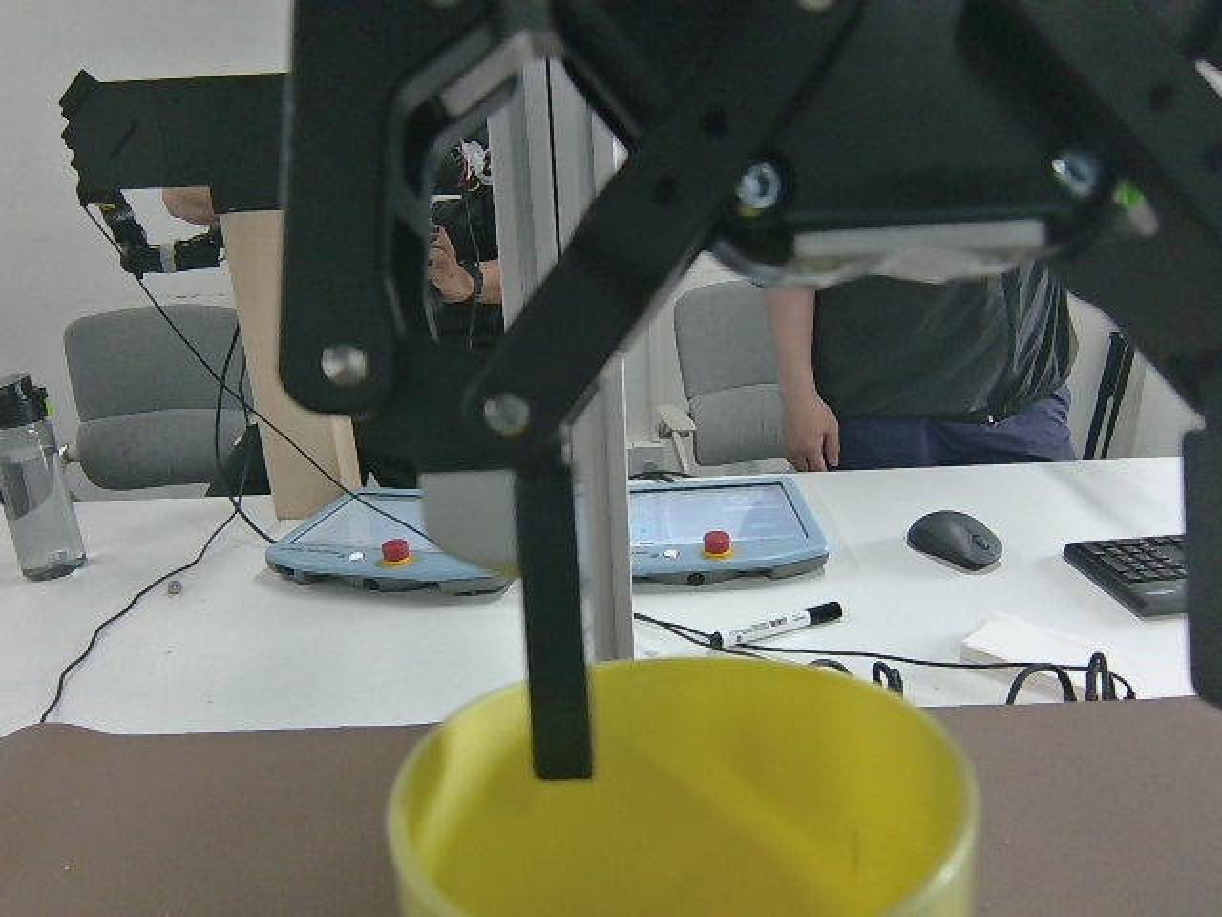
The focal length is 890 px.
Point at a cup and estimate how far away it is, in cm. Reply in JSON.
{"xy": [686, 803], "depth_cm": 14.5}
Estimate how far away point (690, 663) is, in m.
0.143
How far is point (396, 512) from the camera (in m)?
1.110
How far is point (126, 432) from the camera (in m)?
2.094
